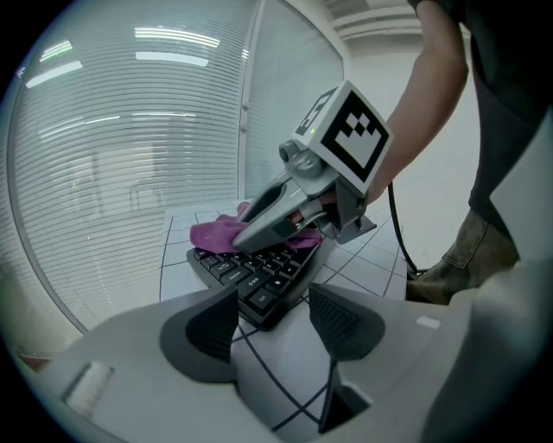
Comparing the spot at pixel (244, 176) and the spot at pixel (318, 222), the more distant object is the spot at pixel (244, 176).
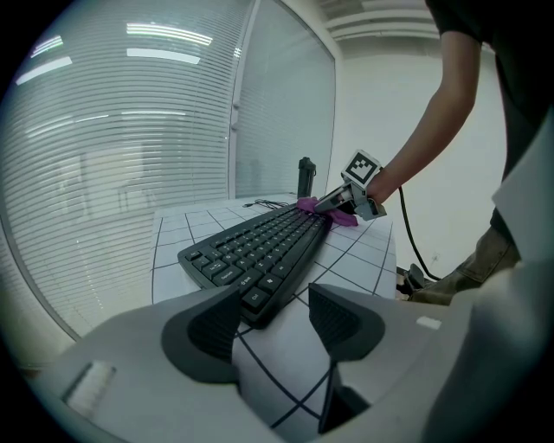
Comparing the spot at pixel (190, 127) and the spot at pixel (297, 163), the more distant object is the spot at pixel (297, 163).
